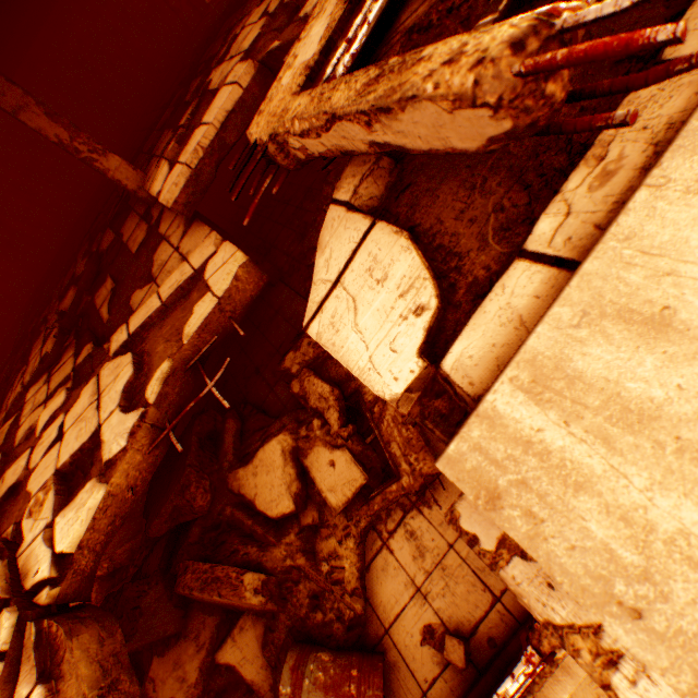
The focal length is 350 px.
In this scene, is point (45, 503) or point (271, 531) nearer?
point (45, 503)

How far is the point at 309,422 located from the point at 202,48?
28.1 feet

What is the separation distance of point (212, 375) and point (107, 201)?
4.61m

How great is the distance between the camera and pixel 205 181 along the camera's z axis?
4.36 metres

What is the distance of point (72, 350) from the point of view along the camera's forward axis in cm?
554

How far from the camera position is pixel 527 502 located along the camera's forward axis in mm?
605

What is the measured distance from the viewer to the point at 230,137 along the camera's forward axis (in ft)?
14.1

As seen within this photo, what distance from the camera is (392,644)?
11.4ft

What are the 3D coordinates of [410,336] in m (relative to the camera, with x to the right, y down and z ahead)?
(0.19, -0.04, 1.05)

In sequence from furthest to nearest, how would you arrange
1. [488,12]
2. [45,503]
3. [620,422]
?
[45,503] → [488,12] → [620,422]

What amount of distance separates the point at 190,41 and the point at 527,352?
14646 millimetres

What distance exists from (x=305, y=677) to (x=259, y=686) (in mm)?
1215

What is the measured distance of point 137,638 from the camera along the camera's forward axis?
3881 mm

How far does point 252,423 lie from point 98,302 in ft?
11.1

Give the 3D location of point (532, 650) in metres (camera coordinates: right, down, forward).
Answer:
(0.93, 1.52, 1.76)

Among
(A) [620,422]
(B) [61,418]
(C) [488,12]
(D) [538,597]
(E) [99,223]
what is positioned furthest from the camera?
(E) [99,223]

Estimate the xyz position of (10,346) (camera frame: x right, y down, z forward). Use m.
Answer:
(-9.11, -0.07, 9.39)

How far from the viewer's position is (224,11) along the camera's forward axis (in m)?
7.77

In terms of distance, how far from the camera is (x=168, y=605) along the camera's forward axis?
14.0 ft

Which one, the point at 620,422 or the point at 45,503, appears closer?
the point at 620,422

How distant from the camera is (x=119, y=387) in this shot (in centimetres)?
358

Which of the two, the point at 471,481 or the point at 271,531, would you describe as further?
the point at 271,531

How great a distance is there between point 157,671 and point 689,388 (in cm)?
597
